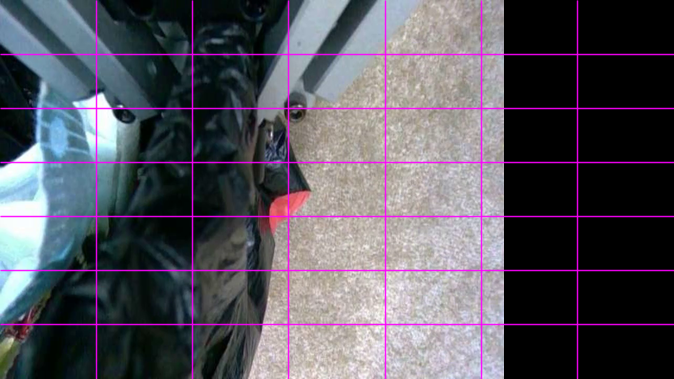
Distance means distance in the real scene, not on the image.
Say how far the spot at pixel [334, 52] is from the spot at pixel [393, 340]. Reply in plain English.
Straight-line distance, the spot at pixel [334, 52] to the spot at pixel [393, 340]: 32.9cm.
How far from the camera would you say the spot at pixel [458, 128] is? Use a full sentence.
The depth at the spot at pixel [458, 128] is 24.9cm.
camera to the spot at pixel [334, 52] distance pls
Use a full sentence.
From the lens, the spot at pixel [334, 52] is about 7.3cm away.
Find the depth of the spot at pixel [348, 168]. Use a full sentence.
The depth of the spot at pixel [348, 168] is 27.5cm.
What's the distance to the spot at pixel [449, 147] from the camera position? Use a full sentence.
The depth at the spot at pixel [449, 147] is 25.4cm.
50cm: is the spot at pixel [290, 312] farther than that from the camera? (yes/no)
No.
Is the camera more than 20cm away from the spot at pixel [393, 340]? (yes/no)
Yes.
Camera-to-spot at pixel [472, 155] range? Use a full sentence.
The distance between the lens and the spot at pixel [472, 155] is 25.2cm.
